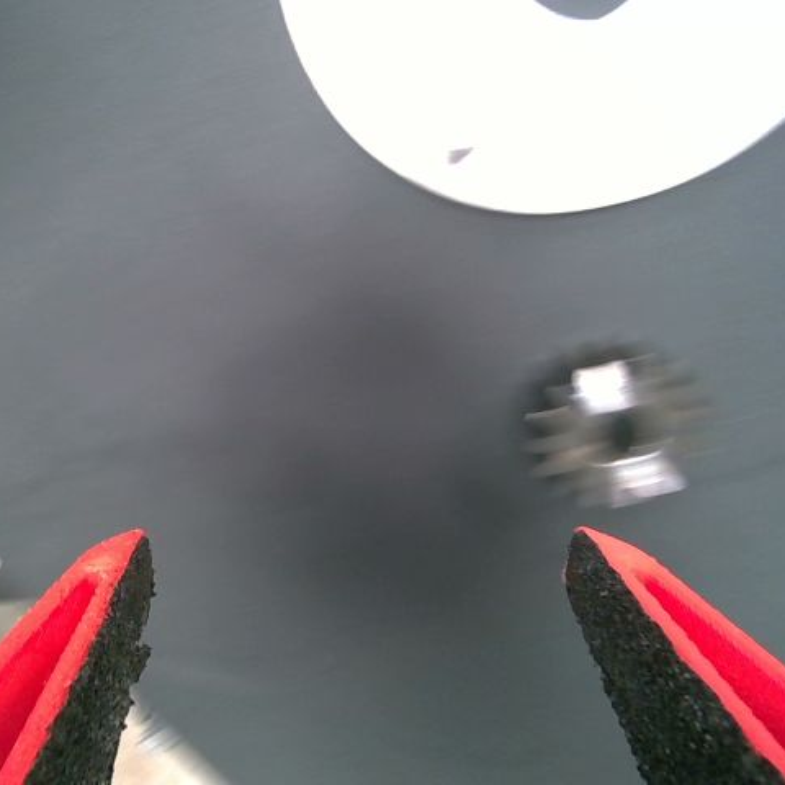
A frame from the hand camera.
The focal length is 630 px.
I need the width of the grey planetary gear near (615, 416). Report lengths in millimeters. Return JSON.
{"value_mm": 47}

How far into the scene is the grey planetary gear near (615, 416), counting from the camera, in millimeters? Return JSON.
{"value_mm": 186}

